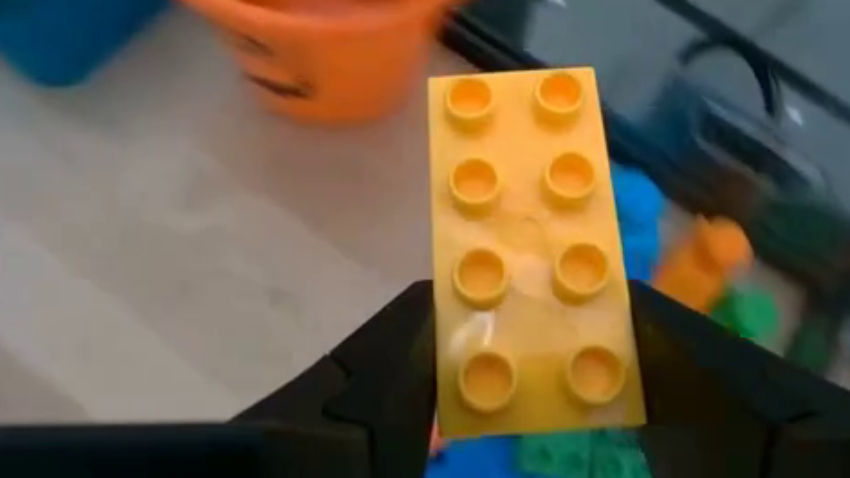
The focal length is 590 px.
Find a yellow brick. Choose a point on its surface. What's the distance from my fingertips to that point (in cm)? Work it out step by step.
Where the fingertips would meet: pixel (524, 305), depth ≈ 10.9 cm
Yellow brick: pixel (531, 246), depth ≈ 9.8 cm
Forward = object depth − fingertip depth = 9.8 − 10.9 = -1.1 cm
Right of the fingertips ≈ 0.0 cm
Down from the fingertips ≈ -1.2 cm
Distance = √(forward² + right² + down²) = √((-1.1)² + 0.0² + (-1.2)²) = 1.6 cm
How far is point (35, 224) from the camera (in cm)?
31.9
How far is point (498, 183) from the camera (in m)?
0.098
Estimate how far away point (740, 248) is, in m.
0.315
